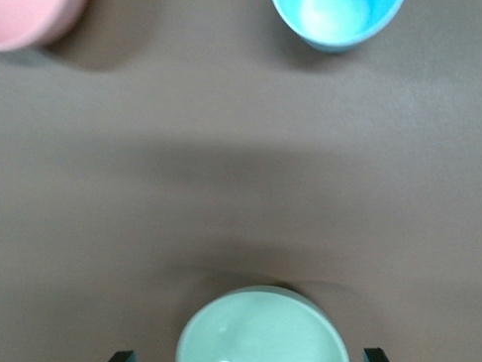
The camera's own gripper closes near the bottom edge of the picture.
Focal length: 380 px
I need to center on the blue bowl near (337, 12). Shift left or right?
right
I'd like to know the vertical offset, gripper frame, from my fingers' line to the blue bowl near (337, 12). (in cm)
up by 19.4 cm
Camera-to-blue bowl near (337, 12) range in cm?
28.0 cm
